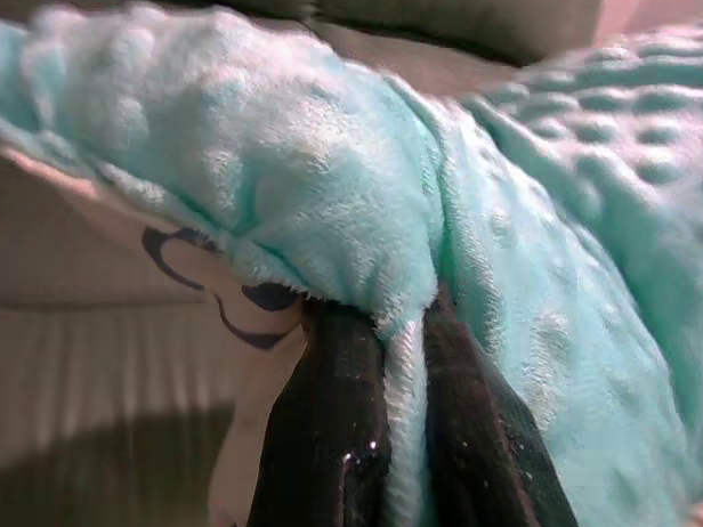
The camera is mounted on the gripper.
### What depth does the camera see the fabric at pixel <324, 186> at? Give it in millimeters. Answer in a sentence.
From the lens, the fabric at pixel <324, 186> is about 78 mm away.

### What depth does the camera see the surface at <369, 357> at? Give it in millimeters. Answer in a sentence.
From the lens, the surface at <369, 357> is about 69 mm away.

### What depth does the camera see the surface at <427, 367> at? Give it in millimeters. Answer in a sentence.
From the lens, the surface at <427, 367> is about 69 mm away.

### What depth does the camera see the surface at <231, 30> at? Give it in millimeters. Answer in a sentence.
From the lens, the surface at <231, 30> is about 102 mm away.

